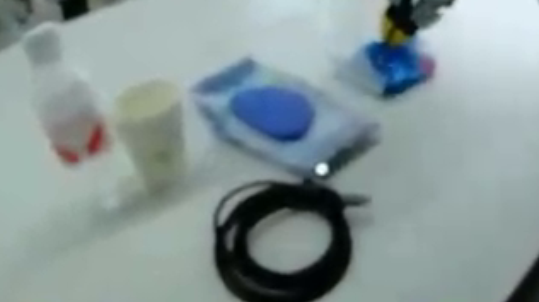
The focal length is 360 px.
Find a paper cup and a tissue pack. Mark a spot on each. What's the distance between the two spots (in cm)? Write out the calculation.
Paper cup: pixel (154, 133), depth ≈ 30.2 cm
Tissue pack: pixel (393, 69), depth ≈ 43.2 cm
Gap in the image plane ≈ 29.2 cm
Depth gap = 43.2 - 30.2 = 13.0 cm
Distance = sqrt(gap in the image plane^2 + depth gap^2) = sqrt(29.2^2 + 13.0^2) = 32.0 cm
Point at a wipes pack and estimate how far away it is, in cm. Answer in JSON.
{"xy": [280, 116], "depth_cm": 38.9}
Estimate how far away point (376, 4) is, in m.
0.72
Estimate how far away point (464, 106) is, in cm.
38.7
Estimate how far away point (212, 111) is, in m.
0.42
